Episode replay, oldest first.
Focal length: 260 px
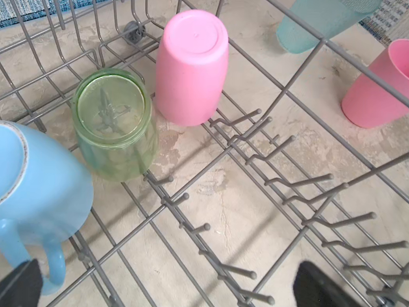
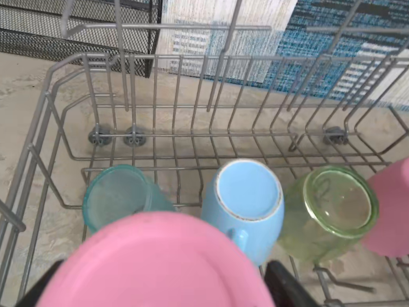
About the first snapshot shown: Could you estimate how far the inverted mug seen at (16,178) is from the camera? About 147 millimeters.
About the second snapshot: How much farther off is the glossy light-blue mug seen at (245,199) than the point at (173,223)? Looks like 162 millimeters.
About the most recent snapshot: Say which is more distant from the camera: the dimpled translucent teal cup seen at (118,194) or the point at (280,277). The dimpled translucent teal cup seen at (118,194) is farther.
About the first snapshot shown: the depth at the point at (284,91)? Its depth is about 292 millimeters.
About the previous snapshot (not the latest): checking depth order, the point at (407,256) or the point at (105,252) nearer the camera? It's the point at (105,252).
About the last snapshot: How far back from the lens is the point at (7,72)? I'd estimate 437 millimeters.
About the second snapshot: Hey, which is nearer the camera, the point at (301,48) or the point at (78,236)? Should be the point at (78,236).
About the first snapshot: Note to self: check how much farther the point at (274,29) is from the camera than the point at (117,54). Around 111 millimeters, I think.
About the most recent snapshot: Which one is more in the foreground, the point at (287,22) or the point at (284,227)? Should be the point at (284,227).
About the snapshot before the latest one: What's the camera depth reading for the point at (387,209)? Around 387 millimeters.
